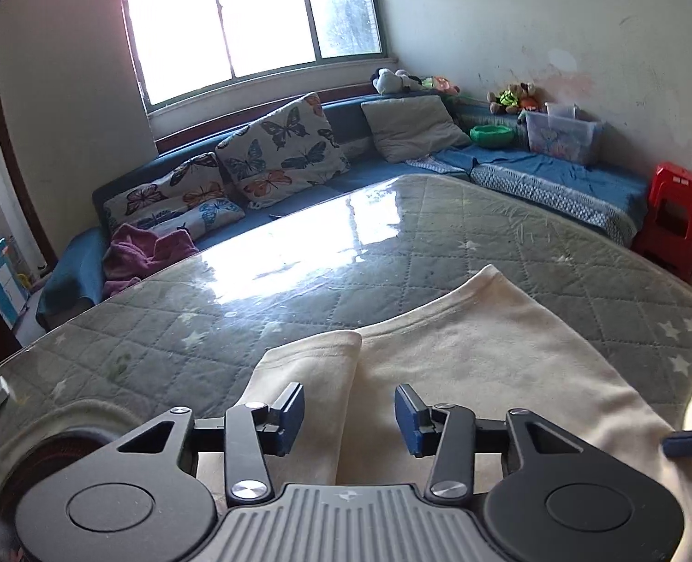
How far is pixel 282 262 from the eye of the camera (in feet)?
1.210

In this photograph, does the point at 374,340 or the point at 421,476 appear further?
the point at 374,340

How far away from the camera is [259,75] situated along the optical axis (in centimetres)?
227.2

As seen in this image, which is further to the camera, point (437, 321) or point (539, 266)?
point (539, 266)

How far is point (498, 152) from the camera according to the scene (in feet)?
5.554

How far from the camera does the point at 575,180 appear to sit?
1287 millimetres

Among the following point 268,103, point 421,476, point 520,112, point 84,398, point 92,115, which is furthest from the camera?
point 268,103

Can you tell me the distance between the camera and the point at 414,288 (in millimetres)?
291

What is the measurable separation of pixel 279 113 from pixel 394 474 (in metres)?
1.797

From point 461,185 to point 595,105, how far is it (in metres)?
1.758

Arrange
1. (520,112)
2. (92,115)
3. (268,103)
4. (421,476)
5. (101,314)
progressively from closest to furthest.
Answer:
(421,476) → (101,314) → (92,115) → (520,112) → (268,103)

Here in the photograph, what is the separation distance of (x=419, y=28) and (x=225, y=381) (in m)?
2.994

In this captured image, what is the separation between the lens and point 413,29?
7.394 ft

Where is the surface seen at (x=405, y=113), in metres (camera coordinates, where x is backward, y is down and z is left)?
(-1.913, -1.037, -0.361)

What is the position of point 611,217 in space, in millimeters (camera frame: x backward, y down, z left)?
(-1023, -270, -1024)

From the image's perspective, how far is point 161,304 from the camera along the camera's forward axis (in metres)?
0.345

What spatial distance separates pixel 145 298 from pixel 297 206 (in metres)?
1.181

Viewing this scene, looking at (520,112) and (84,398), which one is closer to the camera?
(84,398)

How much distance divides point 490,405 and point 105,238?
172.0 centimetres

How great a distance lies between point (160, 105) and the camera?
1.986 m

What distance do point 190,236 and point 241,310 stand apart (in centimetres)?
106.1

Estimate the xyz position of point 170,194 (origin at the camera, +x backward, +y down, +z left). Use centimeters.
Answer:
(-145.0, -42.4, 83.4)

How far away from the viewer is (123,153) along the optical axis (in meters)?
1.454
